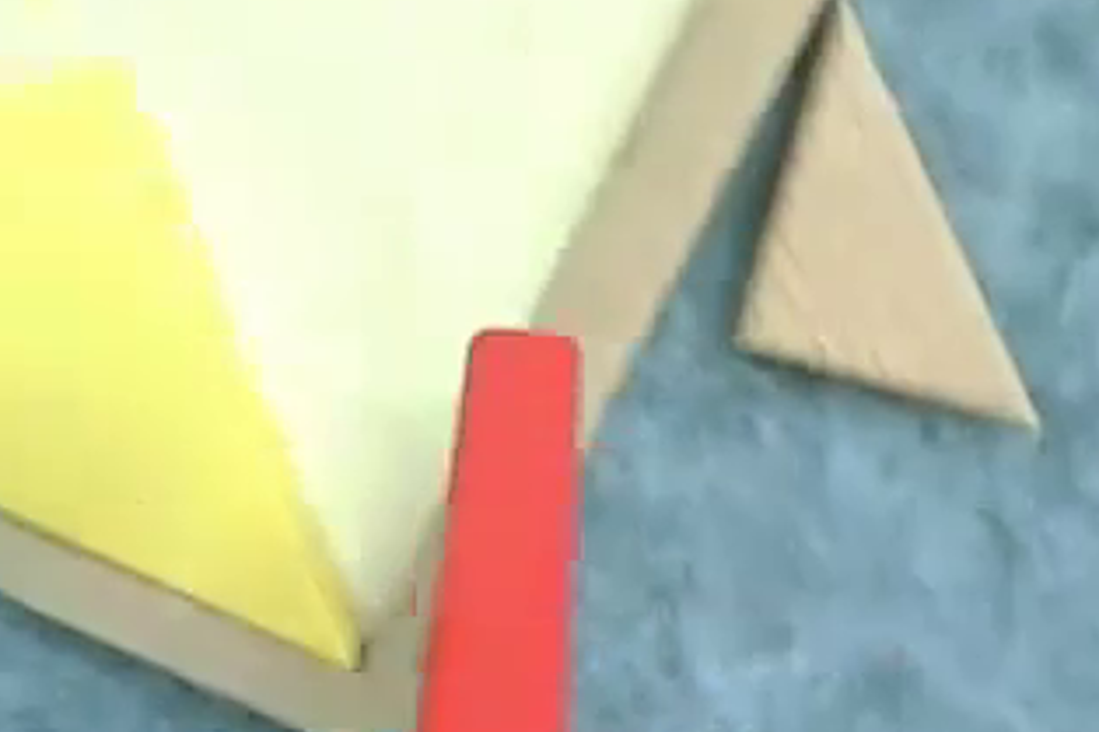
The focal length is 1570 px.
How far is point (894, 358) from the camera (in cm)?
16.2
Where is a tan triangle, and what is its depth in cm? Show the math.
Location: (876, 229)
Endpoints: (742, 302), (943, 212)
Size in the image = sqrt((943 - 742)^2 + (302 - 212)^2) = 220 px
Physical size ≈ 2.2 cm
Depth = focal length * physical size / size in the image = 1570 * 2.2 / 220 = 15.7 cm
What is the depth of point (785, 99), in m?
0.161
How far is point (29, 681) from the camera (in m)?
0.190
